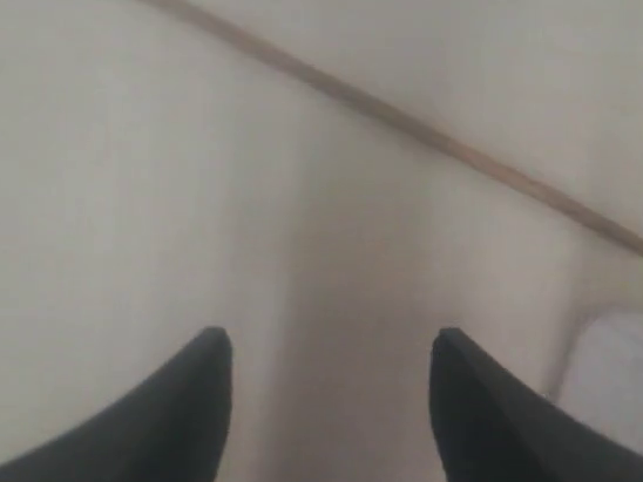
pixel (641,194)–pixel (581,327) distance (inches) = 2.4
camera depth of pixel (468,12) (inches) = 9.4
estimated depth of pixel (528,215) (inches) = 9.7
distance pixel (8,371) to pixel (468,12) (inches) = 9.6
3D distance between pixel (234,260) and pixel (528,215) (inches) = 5.0
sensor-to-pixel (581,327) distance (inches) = 9.6
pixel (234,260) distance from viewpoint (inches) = 9.7
